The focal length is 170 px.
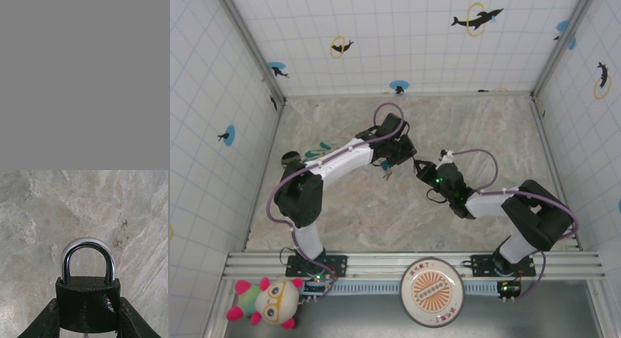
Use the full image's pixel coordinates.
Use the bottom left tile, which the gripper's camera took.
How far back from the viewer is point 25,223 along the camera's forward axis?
17.7 centimetres

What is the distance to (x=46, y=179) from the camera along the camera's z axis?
0.583 feet

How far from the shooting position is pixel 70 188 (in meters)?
0.197

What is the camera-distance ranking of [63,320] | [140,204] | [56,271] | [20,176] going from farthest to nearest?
[140,204]
[56,271]
[20,176]
[63,320]

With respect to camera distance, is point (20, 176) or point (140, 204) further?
point (140, 204)

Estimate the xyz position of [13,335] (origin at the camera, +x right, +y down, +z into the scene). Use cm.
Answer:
(-8.3, 9.6, 20.1)

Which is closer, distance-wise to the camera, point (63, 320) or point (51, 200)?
point (63, 320)

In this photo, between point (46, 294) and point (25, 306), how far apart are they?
28mm

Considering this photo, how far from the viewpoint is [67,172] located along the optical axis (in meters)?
0.189

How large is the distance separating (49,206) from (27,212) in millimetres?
26

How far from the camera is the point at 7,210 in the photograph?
0.164m

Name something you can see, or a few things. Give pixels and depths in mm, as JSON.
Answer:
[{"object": "black padlock", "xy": [88, 302], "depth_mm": 87}]

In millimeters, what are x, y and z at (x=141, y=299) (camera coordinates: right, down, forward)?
(117, 93, 344)

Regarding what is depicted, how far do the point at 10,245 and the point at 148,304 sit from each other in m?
0.313

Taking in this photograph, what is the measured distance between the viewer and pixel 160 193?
297 mm

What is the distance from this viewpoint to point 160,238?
1.090 feet

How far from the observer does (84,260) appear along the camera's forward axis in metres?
0.234

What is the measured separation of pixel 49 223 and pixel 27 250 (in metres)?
0.038
